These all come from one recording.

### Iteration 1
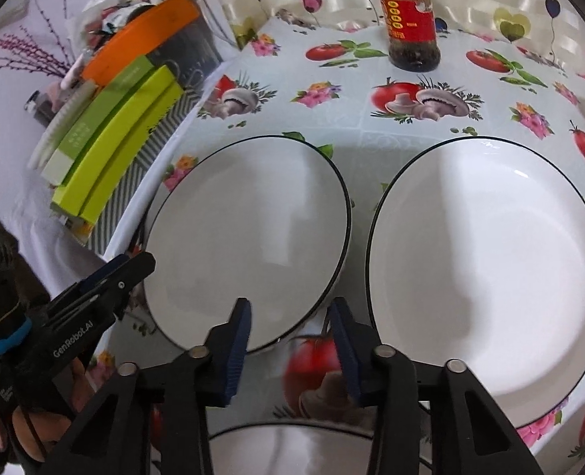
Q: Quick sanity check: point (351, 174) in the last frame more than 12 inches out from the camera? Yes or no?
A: no

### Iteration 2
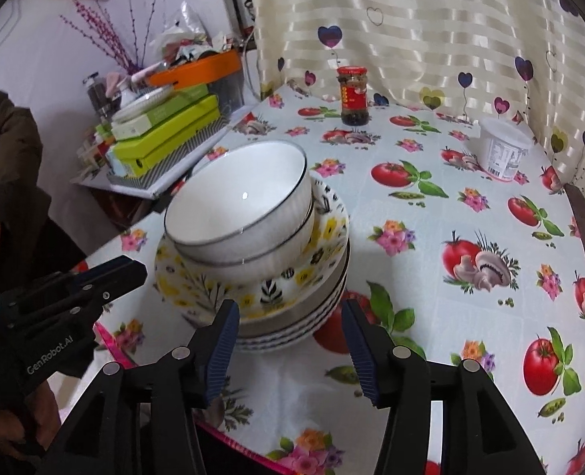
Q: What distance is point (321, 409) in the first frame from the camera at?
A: approximately 4.7 inches
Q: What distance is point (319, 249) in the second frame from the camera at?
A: approximately 8.6 inches
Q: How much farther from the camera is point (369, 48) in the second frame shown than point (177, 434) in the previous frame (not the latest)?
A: 16.4 inches
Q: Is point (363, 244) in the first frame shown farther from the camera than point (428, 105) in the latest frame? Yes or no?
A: no
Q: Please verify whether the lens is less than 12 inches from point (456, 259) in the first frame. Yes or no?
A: yes
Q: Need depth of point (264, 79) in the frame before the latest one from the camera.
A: approximately 11.8 inches
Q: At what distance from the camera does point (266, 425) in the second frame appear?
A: approximately 6.5 inches
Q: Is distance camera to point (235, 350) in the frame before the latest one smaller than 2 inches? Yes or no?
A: no
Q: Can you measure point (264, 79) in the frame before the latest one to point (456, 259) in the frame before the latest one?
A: approximately 12.9 inches
